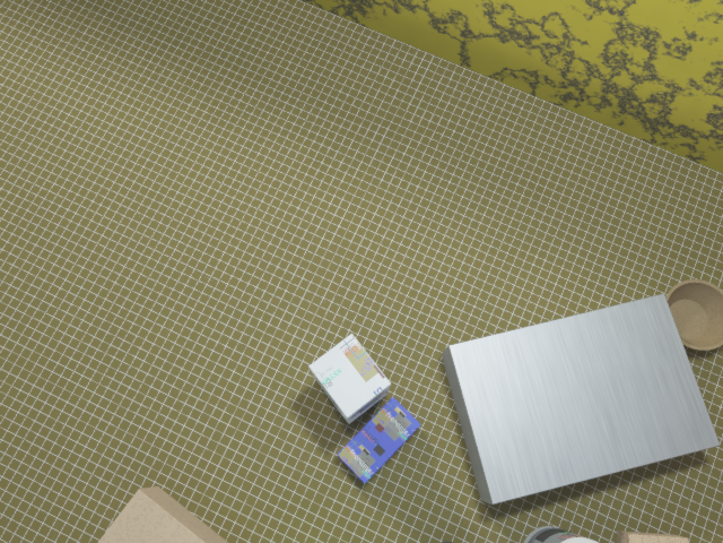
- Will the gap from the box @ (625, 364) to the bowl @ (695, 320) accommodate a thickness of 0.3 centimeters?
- Yes.
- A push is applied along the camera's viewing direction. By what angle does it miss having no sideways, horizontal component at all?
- 15 deg.
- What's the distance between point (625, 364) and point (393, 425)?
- 24.9 centimeters.
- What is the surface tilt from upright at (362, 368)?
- 90 deg.
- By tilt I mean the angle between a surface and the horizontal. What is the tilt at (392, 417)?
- 0 deg.
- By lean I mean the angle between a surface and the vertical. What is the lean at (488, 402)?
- 90 deg.
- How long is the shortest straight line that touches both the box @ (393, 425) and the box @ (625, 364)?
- 4.5 centimeters.
